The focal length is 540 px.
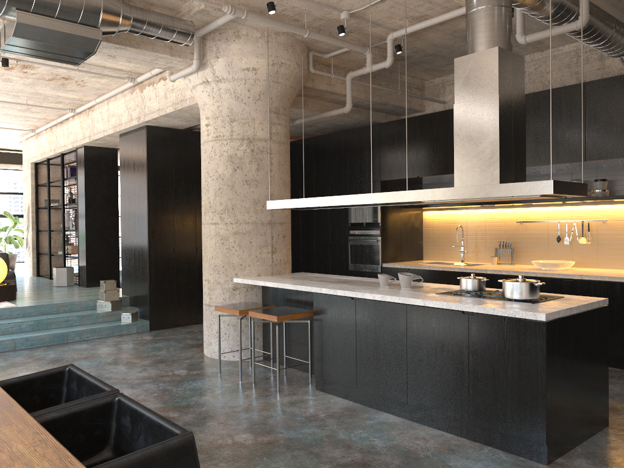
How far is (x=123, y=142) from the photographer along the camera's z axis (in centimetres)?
852

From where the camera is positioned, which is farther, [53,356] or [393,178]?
[393,178]

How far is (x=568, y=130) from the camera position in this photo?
592 centimetres

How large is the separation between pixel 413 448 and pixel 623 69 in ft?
17.5

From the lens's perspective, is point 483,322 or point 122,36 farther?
point 122,36

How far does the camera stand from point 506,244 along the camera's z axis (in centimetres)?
744

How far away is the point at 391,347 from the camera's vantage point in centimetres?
428

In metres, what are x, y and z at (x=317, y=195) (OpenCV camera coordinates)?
(0.10, -0.64, 9.02)

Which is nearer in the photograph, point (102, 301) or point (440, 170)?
point (440, 170)

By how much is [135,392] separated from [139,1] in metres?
3.83

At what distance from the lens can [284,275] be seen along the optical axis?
6.18 m

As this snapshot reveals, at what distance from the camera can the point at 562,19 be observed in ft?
15.8

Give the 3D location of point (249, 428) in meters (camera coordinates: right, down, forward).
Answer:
(-0.47, 1.46, 4.06)

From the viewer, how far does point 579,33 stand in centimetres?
514

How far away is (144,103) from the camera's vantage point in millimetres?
7599

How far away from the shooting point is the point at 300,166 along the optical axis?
935 centimetres

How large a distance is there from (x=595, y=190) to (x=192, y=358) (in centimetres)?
516

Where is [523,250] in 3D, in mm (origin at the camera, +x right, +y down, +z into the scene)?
(2889, 229, 7393)

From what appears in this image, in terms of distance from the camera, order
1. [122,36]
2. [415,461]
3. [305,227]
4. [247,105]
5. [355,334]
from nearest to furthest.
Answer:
[415,461], [355,334], [122,36], [247,105], [305,227]

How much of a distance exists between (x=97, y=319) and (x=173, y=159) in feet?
8.46

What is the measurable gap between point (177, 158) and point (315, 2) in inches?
144

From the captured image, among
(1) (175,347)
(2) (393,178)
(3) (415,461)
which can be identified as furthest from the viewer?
(2) (393,178)

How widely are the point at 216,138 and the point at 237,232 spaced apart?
3.63ft
